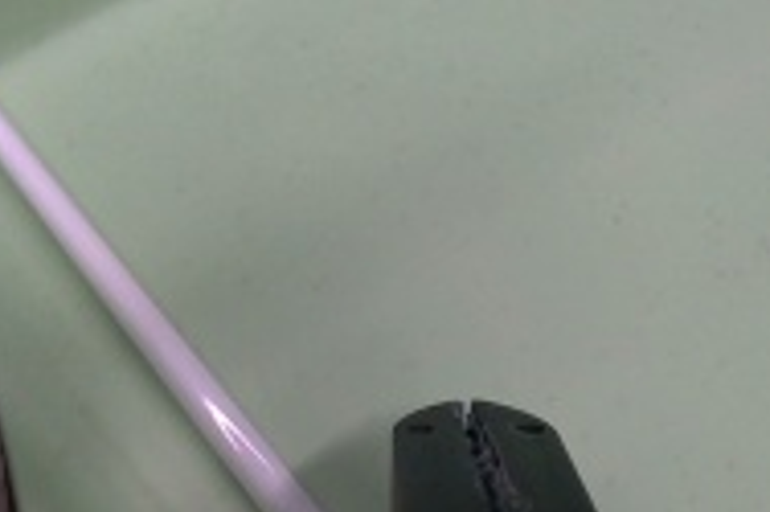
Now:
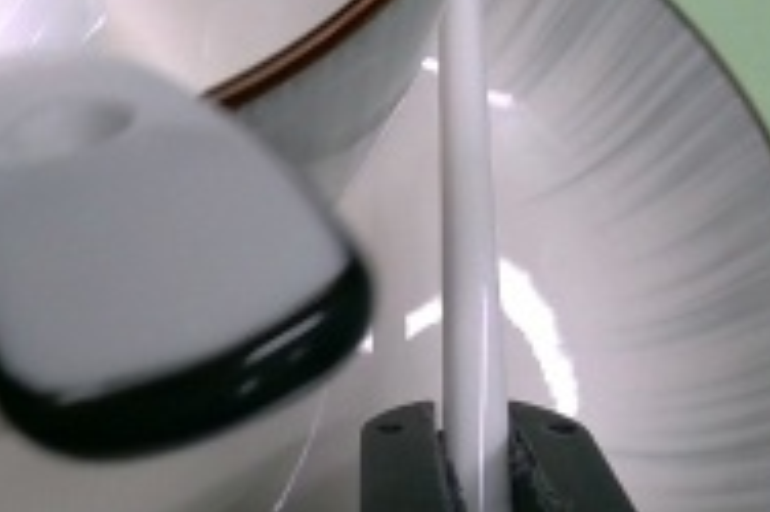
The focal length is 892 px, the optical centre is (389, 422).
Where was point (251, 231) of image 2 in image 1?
moved
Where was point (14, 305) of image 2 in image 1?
moved
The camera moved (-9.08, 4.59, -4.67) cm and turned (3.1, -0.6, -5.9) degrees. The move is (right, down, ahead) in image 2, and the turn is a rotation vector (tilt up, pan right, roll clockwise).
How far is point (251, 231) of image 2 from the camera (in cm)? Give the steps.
Same point in image 1: it moved, so can't triangulate
Estimated depth: about 4.1 cm
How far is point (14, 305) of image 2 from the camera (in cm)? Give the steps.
Same point in image 1: it moved, so can't triangulate
Estimated depth: about 3.8 cm
